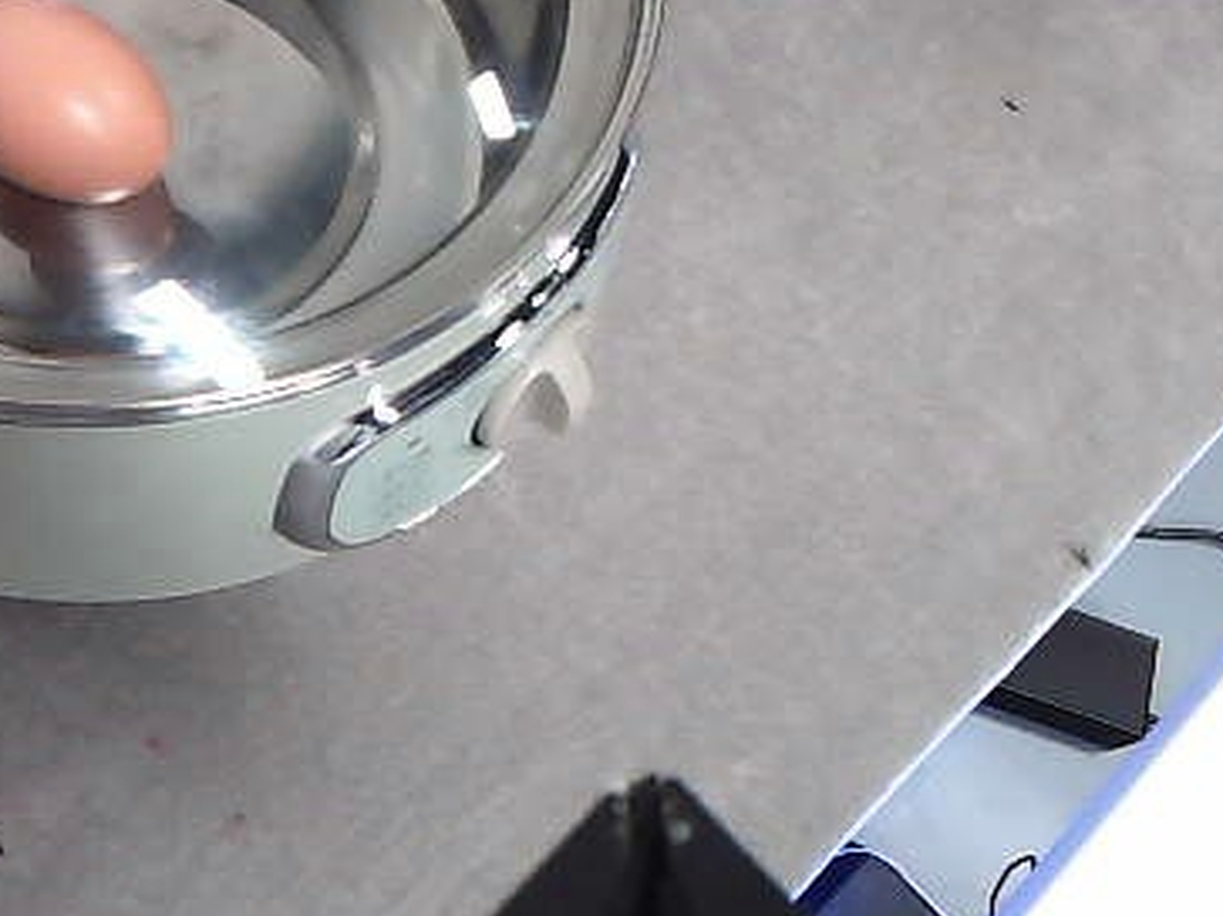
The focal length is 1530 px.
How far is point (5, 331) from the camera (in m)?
0.36
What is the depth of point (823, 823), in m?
0.43
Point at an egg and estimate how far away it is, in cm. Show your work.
Position in the image: (52, 99)
Edge pixels: (7, 179), (89, 13)
Apparent span = √((89 - 7)² + (179 - 13)²) = 185 px
Physical span ≈ 4.1 cm
Distance = focal length · physical span / apparent span = 1530 · 4.1 / 185 = 33.9 cm
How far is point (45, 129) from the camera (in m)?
0.33
